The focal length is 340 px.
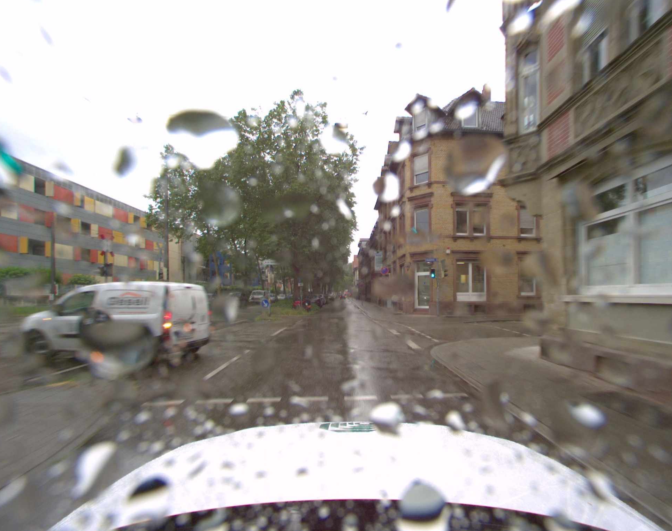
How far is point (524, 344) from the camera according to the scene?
8.67m

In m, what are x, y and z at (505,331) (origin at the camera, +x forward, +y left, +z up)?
(12.32, -6.32, -2.44)

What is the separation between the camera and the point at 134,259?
46.4m

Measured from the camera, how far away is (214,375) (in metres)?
8.07

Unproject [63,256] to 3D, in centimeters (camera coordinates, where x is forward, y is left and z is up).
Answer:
(3405, 2679, 81)

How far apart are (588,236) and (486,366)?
3.01 m

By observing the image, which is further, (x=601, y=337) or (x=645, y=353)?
(x=601, y=337)

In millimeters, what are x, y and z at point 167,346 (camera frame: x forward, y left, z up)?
(7075, 3537, -1698)

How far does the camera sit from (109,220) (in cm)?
2001

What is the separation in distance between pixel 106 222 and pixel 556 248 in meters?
22.1

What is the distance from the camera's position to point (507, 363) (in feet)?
21.1

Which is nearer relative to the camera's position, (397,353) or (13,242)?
(397,353)

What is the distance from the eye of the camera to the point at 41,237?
104ft

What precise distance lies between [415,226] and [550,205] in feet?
51.3

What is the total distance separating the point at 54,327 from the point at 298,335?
20162 mm

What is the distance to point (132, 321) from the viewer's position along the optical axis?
7.13 m

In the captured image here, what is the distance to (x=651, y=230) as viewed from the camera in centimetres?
482

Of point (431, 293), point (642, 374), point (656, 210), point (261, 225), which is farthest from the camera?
point (261, 225)

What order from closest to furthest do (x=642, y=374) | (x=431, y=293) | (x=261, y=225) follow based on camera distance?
(x=642, y=374) < (x=431, y=293) < (x=261, y=225)

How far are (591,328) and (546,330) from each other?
118cm

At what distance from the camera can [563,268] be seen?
621 centimetres

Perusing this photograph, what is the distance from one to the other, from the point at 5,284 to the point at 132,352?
25773mm
